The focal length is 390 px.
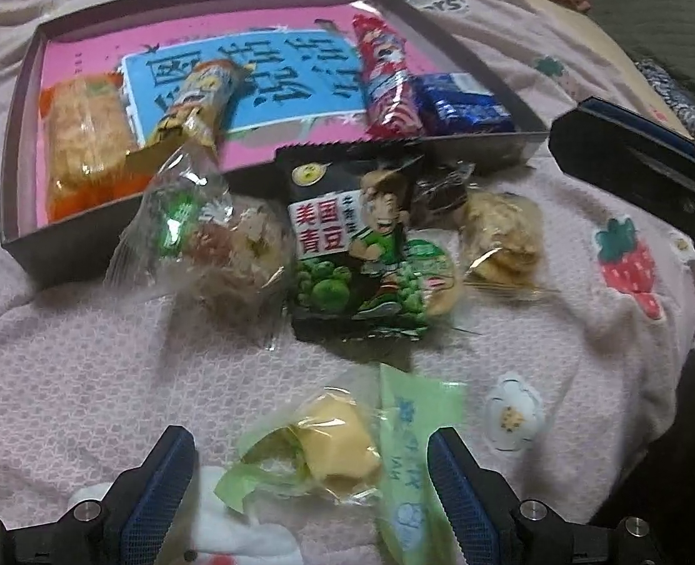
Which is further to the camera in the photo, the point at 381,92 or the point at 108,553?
the point at 381,92

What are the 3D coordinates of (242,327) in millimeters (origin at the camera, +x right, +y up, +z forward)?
(-38, -16, 138)

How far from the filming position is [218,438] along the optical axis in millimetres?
116

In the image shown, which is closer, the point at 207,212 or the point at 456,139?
the point at 207,212

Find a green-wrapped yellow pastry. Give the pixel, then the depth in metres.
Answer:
[335, 456], 0.110 metres

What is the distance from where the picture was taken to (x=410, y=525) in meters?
0.114

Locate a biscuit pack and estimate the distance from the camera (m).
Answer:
(501, 240), 0.172 m

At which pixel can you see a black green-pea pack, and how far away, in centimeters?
(354, 252), 12.6 centimeters

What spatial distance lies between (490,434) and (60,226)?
181 millimetres

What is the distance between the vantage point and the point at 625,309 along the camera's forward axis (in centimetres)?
19.0

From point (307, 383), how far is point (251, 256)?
0.050m

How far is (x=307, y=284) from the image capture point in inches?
5.14

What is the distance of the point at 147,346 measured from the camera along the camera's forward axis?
124 millimetres

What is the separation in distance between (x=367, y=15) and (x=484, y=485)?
36.0 centimetres

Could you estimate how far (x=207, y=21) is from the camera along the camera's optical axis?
239 mm

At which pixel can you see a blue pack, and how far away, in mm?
(460, 105), 210 mm

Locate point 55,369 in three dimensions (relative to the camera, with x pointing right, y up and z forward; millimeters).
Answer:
(-104, -28, 107)

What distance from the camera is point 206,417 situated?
0.388 ft

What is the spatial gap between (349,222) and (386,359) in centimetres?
5.6

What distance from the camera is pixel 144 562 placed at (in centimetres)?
5.9

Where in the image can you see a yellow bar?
(198, 102)

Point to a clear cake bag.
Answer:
[223, 234]

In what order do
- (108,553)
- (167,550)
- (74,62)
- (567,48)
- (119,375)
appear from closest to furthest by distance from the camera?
(108,553) < (167,550) < (119,375) < (74,62) < (567,48)
